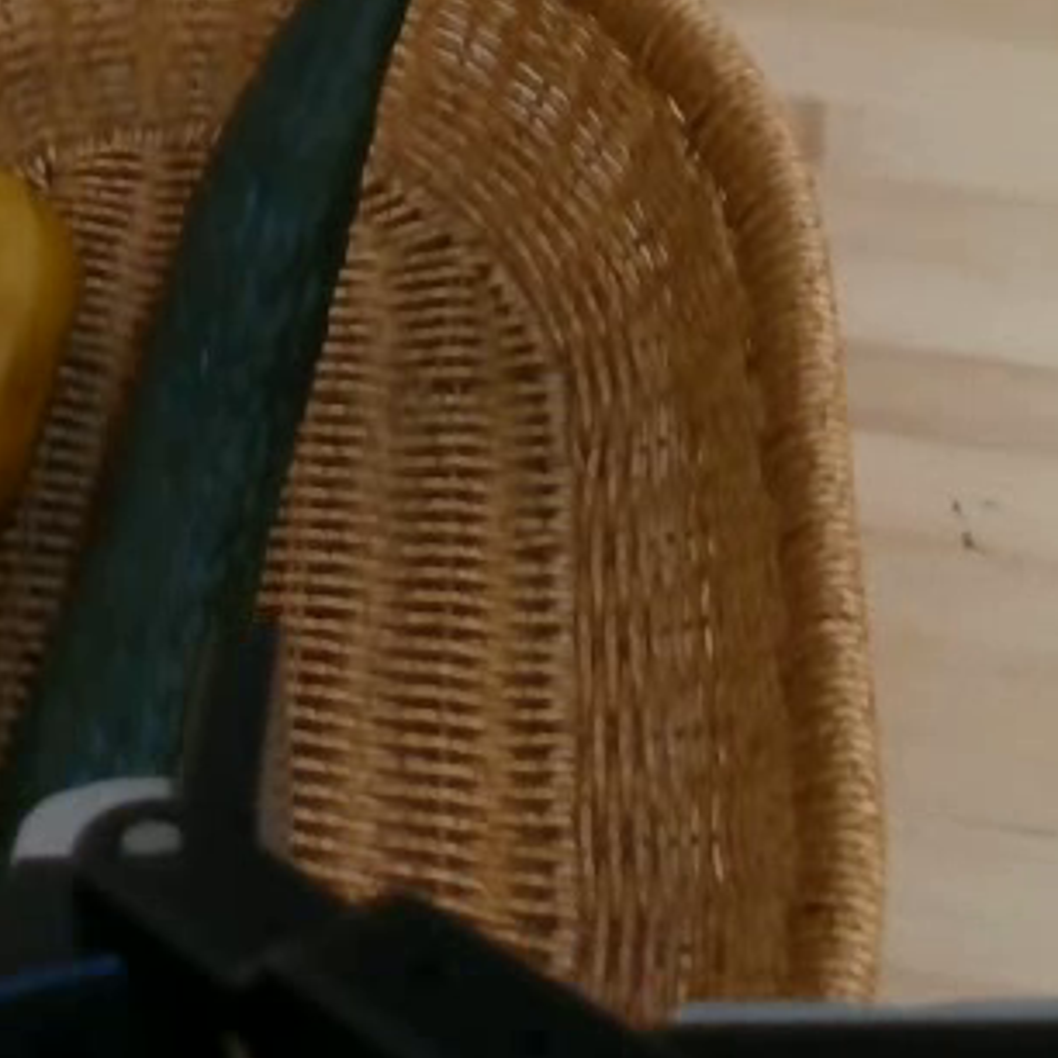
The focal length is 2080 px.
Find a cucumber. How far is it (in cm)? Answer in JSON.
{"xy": [198, 451], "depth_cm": 40.3}
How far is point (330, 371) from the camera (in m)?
0.47
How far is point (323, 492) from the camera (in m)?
0.46
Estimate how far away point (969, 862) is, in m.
0.43
